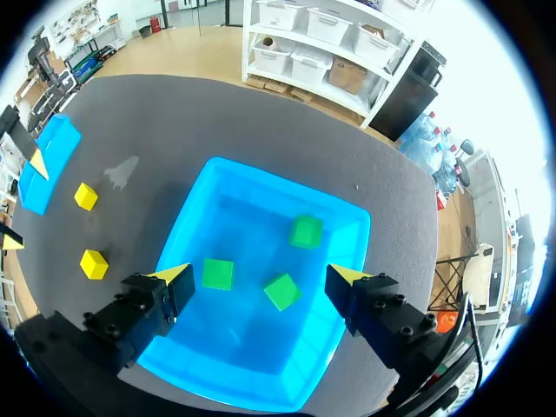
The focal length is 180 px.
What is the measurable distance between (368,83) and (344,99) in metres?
0.319

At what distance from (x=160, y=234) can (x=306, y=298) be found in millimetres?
196

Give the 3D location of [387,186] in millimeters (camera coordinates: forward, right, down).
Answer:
(258, 199, -28)

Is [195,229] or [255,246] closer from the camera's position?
[195,229]

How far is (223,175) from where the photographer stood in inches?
6.84

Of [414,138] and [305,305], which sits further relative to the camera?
[414,138]

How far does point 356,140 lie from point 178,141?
299mm

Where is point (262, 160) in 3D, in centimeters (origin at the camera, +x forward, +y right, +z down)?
(25.2, -0.6, -6.0)

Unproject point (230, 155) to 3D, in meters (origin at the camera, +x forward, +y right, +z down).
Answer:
(0.251, -0.052, -0.067)

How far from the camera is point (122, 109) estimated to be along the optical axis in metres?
0.278

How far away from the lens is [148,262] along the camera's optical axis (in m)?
0.191

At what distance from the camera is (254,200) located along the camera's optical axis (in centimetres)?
20.4

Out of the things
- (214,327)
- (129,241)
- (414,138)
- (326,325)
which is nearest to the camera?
(326,325)

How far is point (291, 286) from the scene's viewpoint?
164 mm

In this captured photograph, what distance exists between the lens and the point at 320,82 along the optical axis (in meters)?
1.121

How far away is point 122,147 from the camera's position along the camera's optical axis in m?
0.245

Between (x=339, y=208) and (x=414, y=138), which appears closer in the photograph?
(x=339, y=208)

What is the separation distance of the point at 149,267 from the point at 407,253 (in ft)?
1.229

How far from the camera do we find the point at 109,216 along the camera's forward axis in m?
0.203

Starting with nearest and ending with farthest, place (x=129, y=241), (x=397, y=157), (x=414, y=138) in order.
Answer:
(x=129, y=241)
(x=397, y=157)
(x=414, y=138)

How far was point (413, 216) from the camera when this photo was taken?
24.6cm

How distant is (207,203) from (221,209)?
0.031 metres

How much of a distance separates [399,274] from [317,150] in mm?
234
